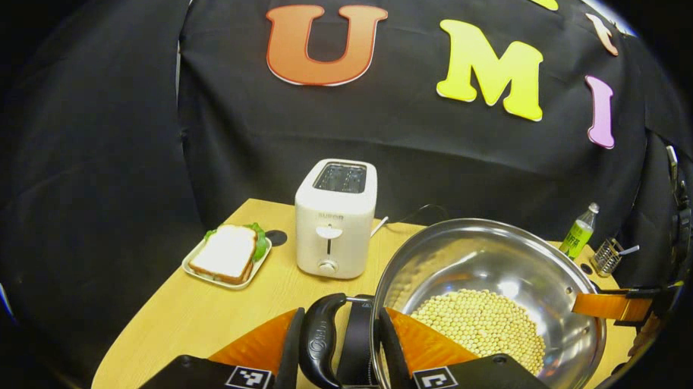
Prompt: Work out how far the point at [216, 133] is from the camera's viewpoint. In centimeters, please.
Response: 58.0 centimetres

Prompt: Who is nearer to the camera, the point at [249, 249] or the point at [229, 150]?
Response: the point at [249, 249]

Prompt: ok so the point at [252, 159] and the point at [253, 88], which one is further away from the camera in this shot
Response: the point at [252, 159]

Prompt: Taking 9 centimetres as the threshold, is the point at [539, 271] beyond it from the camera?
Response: yes

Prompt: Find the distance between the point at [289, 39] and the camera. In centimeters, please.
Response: 49.2 centimetres

